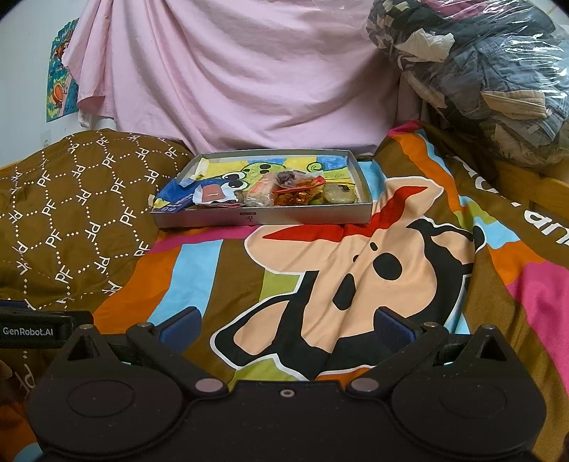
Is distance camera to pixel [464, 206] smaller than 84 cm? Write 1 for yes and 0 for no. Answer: 1
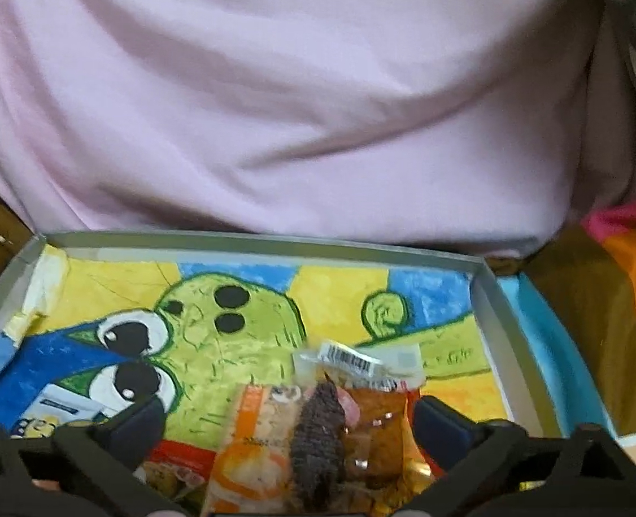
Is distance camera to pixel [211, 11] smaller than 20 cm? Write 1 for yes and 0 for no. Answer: 0
